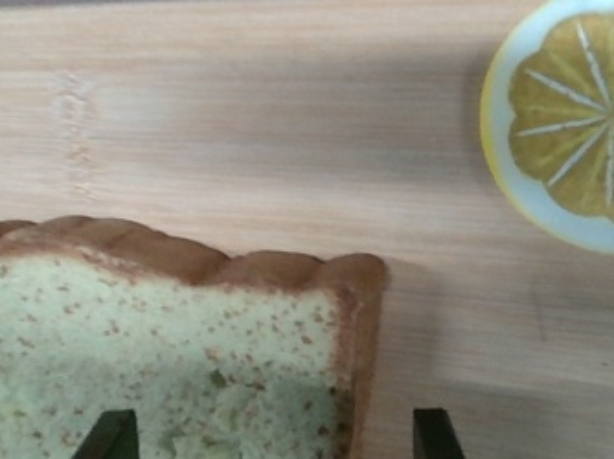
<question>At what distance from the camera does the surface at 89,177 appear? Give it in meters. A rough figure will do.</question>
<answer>Maybe 0.20 m.</answer>
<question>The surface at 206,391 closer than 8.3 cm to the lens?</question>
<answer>nope</answer>
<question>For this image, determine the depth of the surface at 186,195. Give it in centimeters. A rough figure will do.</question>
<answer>Around 19 cm.</answer>
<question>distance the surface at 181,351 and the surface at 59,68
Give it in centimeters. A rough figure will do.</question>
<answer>About 8 cm apart.</answer>
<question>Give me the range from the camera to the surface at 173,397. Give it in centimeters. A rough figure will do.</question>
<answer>Depth: 19 cm.</answer>
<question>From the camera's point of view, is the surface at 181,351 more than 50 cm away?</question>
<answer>nope</answer>
